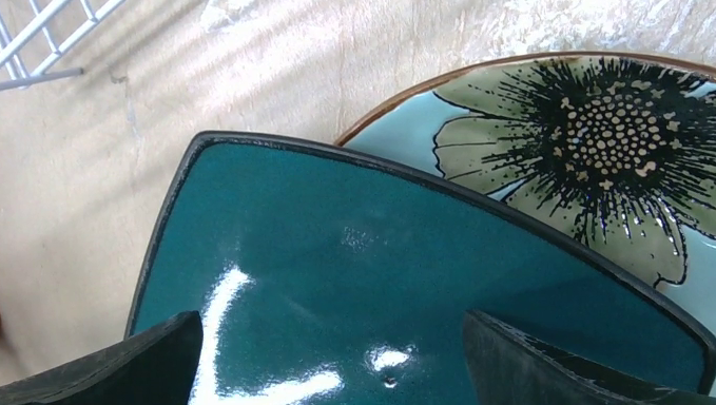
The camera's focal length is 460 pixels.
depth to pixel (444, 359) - 0.149 metres
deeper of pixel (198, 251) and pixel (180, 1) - Pixel (180, 1)
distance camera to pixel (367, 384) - 0.157 metres
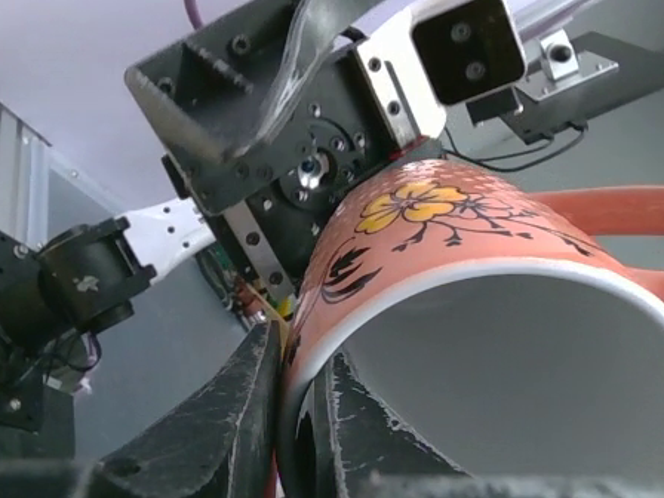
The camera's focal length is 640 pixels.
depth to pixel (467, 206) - 0.130 metres
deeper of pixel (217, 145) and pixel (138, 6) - Pixel (138, 6)
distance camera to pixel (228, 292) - 1.070 metres
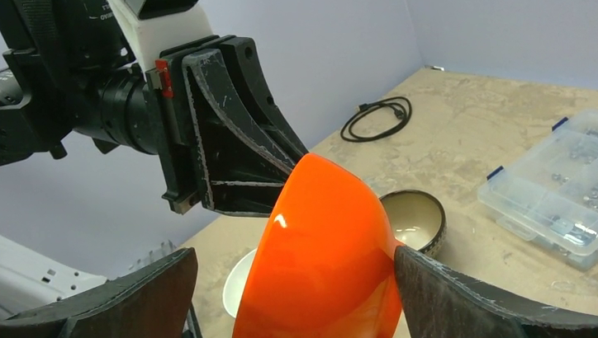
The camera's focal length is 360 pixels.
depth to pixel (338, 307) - 0.131 metres
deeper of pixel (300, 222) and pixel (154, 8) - Pixel (154, 8)
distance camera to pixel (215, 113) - 0.202 metres
